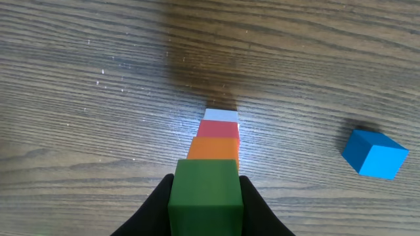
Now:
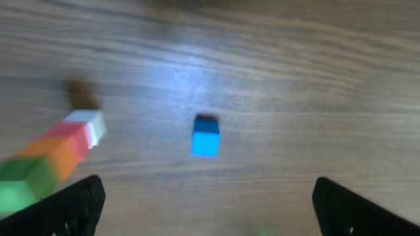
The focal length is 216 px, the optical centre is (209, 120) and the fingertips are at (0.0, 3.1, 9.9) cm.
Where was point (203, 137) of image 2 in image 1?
[383, 152]
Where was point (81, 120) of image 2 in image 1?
[227, 121]
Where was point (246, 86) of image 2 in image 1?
out of view
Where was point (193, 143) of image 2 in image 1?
[363, 159]
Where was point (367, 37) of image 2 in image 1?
out of view
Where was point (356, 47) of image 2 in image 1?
out of view
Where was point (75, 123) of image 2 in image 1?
[226, 123]
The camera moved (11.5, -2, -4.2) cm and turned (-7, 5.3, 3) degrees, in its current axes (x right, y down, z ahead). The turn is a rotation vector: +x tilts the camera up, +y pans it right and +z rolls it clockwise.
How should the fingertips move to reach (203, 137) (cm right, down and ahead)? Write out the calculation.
Match in image 1: (383, 152)
Lens distortion: small
With the camera's turn undone = (383, 152) rotated by (7, -5.3, -3) degrees = (352, 116)
Shift in x = 352 - 203 = 149 px
Pixels from centre = 352 - 209 = 143 px
Depth = (focal length * move right - pixels from centre * move ahead) / shift = (216 * 11.5 - 143 * (-4.2)) / 149 = (2484 - (-600.6)) / 149 = 3084.6 / 149 = 20.7 cm
Right of the camera = (x - centre x) * depth / focal length = (203 - 209) * 20.7 / 216 = -0.6 cm
Down from the camera = (y - centre y) * depth / focal length = (137 - 120) * 20.7 / 216 = 1.6 cm
From the fingertips = (right, down, depth) - fingertips = (-0.6, 1.6, 20.7) - (0.0, 3.1, 9.9) = (-0.6, -1.5, 10.8) cm
Between the fingers? no
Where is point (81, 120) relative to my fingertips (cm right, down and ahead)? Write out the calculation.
Match in image 1: (227, 121)
Lens distortion: small
With the camera's turn undone = (227, 121) rotated by (7, -5.3, -3) degrees = (206, 94)
Shift in x = 206 - 81 = 125 px
Pixels from centre = 206 - 209 = -3 px
Depth = (focal length * move right - pixels from centre * move ahead) / shift = (216 * 11.5 - (-3) * (-4.2)) / 125 = (2484 - 12.6) / 125 = 2471.4 / 125 = 19.8 cm
Right of the camera = (x - centre x) * depth / focal length = (81 - 209) * 19.8 / 216 = -11.7 cm
Down from the camera = (y - centre y) * depth / focal length = (120 - 120) * 19.8 / 216 = 0.0 cm
From the fingertips = (right, down, depth) - fingertips = (-11.7, 0.0, 19.8) - (0.0, 3.1, 9.9) = (-11.7, -3.1, 9.9) cm
Between the fingers? no
